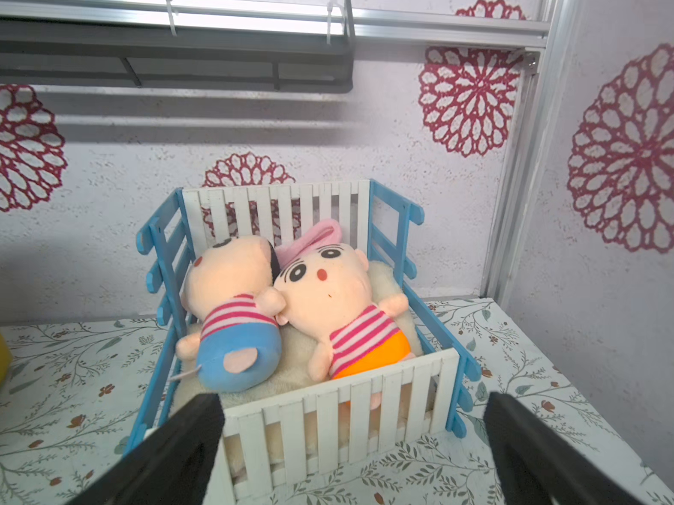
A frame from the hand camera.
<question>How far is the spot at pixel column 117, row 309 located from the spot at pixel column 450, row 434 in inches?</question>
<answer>23.0 inches</answer>
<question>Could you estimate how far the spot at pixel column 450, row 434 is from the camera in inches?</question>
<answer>12.5 inches</answer>
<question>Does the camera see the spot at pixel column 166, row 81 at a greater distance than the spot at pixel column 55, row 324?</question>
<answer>no</answer>
